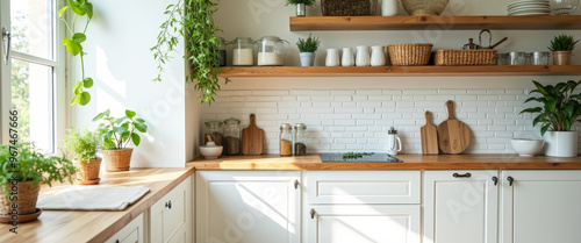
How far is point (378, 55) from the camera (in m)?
3.19
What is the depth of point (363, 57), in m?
3.21
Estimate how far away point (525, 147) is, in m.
3.26
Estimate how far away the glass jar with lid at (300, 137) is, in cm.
337.1
